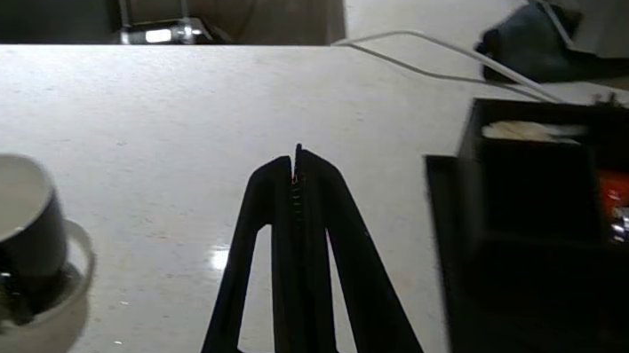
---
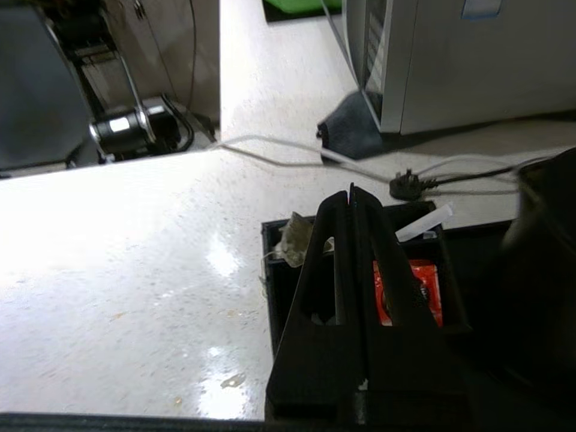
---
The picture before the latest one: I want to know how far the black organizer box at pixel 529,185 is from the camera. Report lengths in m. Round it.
~0.43 m
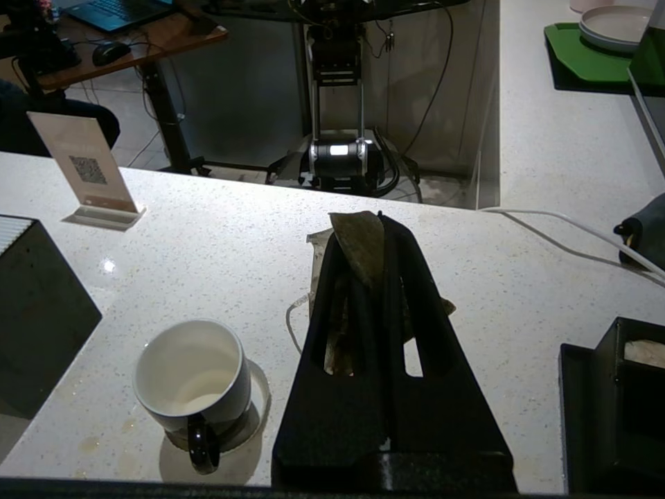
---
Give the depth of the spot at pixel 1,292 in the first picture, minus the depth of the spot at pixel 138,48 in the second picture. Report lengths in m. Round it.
-1.19 m
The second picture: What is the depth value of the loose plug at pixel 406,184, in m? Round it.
~0.47 m
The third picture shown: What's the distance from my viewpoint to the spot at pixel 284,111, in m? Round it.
~1.80 m
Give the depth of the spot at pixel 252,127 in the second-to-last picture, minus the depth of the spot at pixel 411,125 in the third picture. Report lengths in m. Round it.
-1.16 m
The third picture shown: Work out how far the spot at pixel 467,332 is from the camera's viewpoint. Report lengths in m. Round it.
~0.48 m
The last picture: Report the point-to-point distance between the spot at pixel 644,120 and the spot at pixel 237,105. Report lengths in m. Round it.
~1.47 m
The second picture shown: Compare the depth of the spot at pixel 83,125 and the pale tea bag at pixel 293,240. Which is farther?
the spot at pixel 83,125
